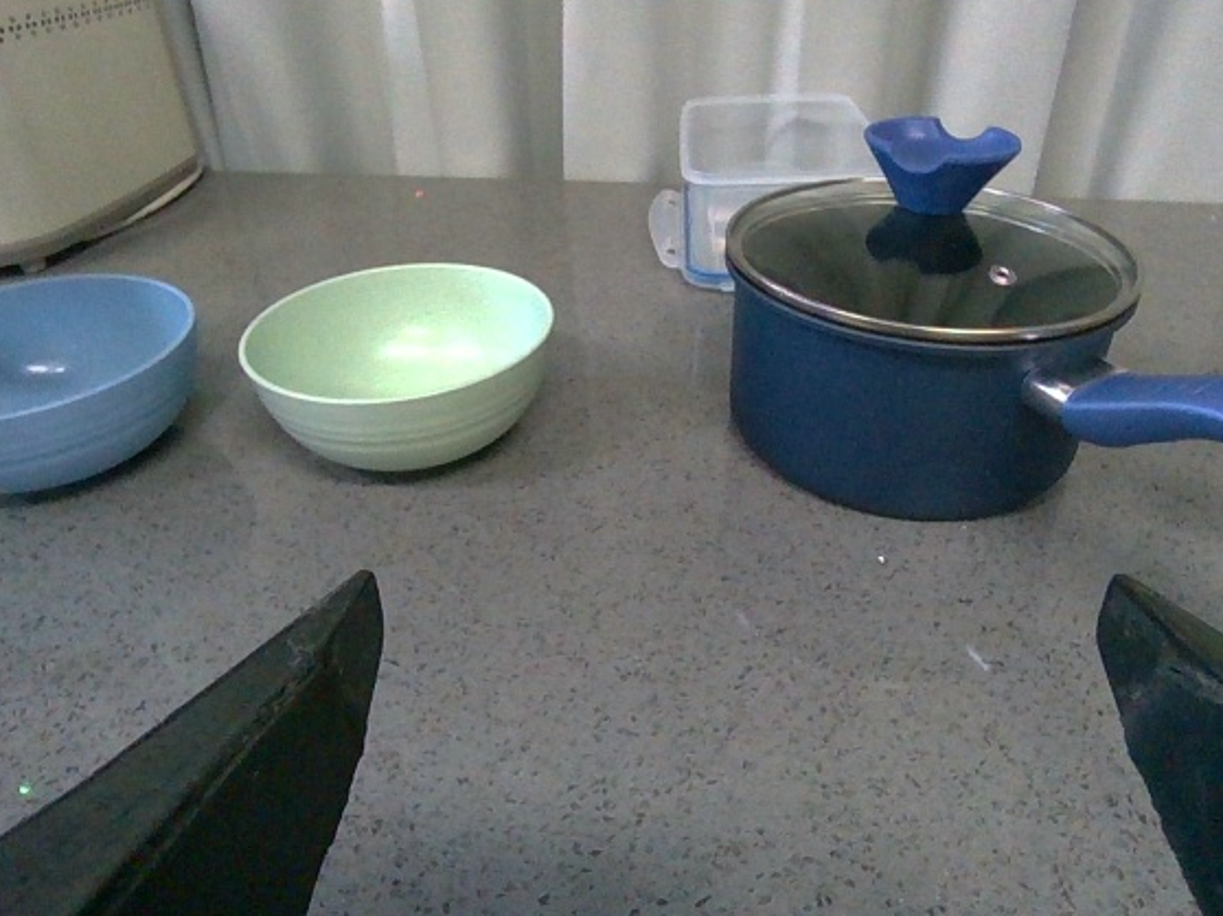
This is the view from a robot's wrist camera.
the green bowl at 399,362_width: 12.0cm.
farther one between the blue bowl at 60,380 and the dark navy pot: The blue bowl.
